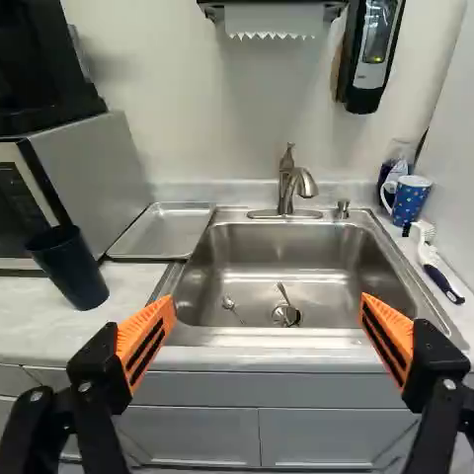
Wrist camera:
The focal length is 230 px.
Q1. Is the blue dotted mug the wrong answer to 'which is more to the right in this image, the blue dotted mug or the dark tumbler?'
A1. No

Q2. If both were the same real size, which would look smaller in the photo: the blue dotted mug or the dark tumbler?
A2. The blue dotted mug

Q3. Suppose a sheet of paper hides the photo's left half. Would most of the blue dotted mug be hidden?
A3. No

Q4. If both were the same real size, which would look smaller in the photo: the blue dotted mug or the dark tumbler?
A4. The blue dotted mug

